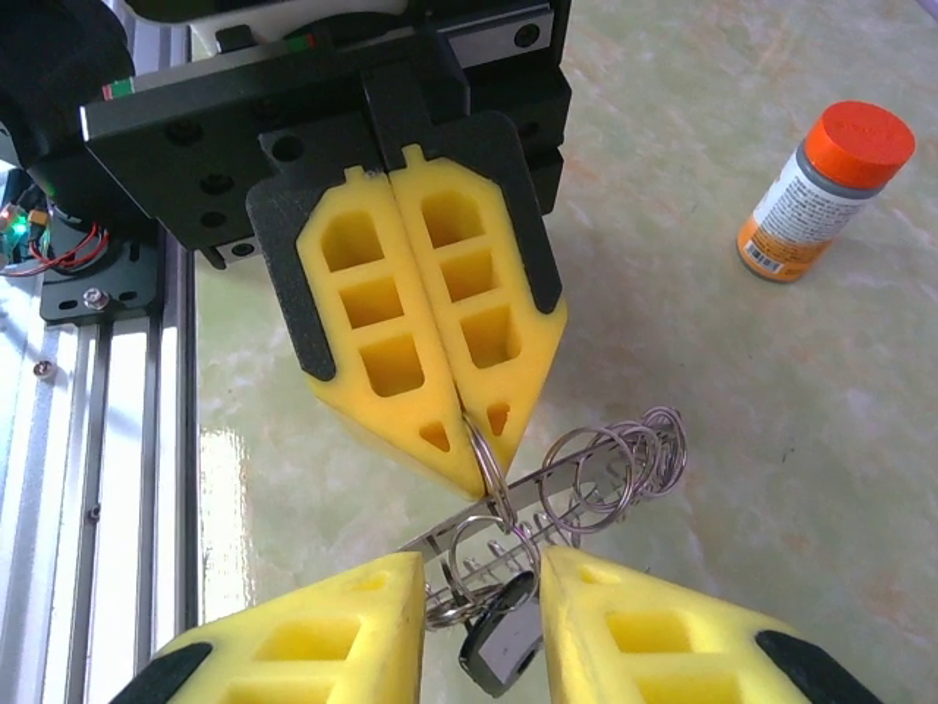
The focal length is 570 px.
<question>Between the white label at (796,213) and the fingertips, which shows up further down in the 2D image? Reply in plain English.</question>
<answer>The fingertips are further down in the 2D image.</answer>
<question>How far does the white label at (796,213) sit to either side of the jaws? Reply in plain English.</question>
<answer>To line the gripper up with the white label at (796,213), it needs to move 7.6 inches right.</answer>
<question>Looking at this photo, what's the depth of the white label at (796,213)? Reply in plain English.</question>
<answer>The white label at (796,213) is at a depth of 13.5 inches.</answer>
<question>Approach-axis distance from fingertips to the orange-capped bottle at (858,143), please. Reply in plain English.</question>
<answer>Depth-wise, along the approach, the orange-capped bottle lies in front of the fingers by 10.1 inches.</answer>
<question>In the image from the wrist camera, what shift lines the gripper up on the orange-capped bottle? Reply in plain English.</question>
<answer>Getting the TCP in line with the orange-capped bottle takes 8.1 inches right and 1.9 inches up.</answer>
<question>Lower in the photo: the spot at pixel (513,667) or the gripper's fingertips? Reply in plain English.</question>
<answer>The spot at pixel (513,667) is lower in the photo.</answer>
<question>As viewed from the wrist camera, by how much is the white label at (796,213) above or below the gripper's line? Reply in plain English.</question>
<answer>In the end effector frame, the vertical misalignment between the approach axis and the white label at (796,213) is 0.2 inches up.</answer>
